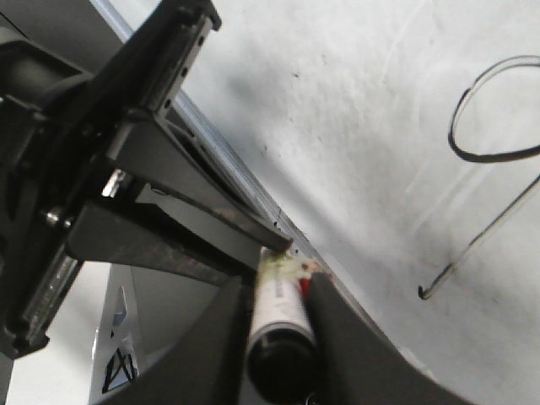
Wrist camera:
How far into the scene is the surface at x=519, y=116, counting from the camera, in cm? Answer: 16.3 centimeters
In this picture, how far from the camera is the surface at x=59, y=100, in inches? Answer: 5.8 inches
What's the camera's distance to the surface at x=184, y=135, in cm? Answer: 16.5 centimeters
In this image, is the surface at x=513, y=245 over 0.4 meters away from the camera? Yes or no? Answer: no
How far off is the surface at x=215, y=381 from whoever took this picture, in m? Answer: 0.068 meters
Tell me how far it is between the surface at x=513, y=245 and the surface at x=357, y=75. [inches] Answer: 4.3 inches
